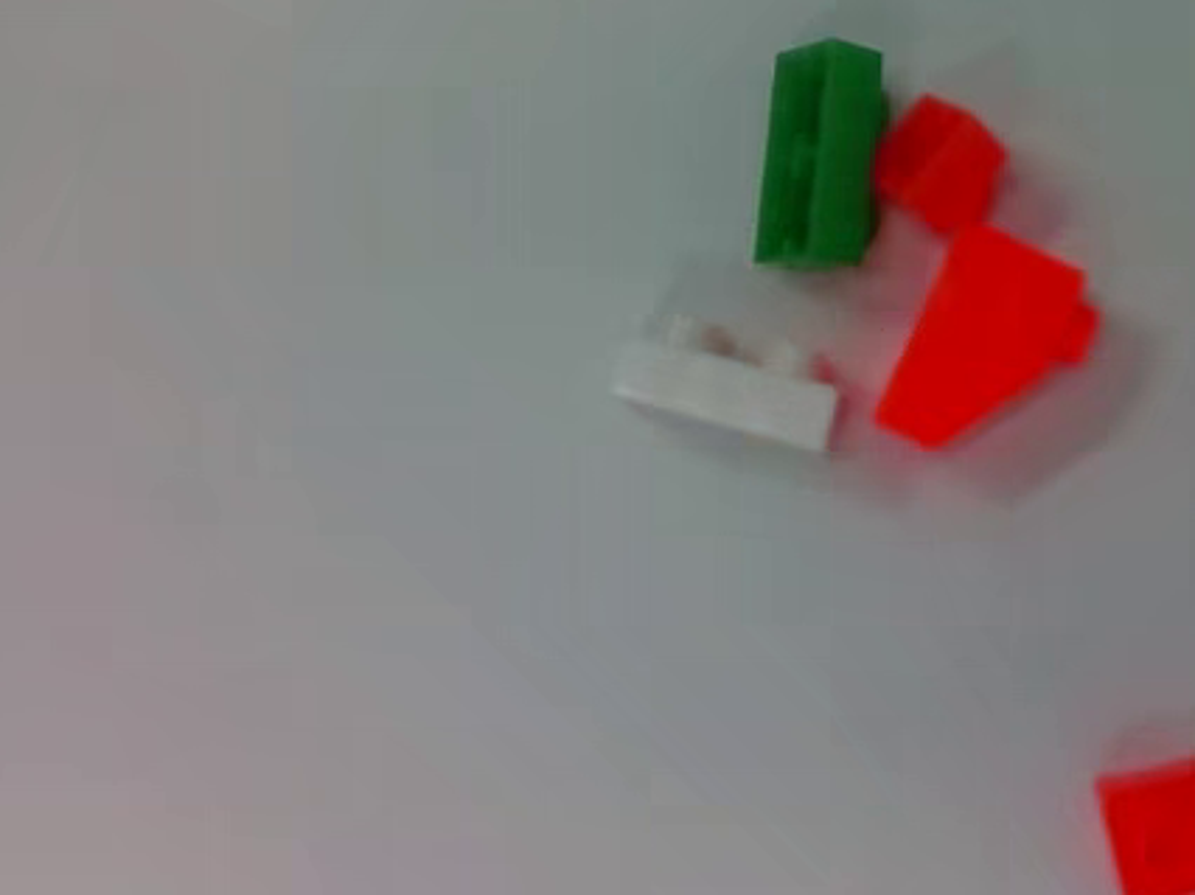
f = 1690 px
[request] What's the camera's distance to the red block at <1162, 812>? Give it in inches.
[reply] 9.4
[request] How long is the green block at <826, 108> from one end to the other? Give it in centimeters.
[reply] 3.2
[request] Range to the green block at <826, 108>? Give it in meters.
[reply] 0.240
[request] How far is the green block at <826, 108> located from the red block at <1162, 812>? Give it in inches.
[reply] 4.3
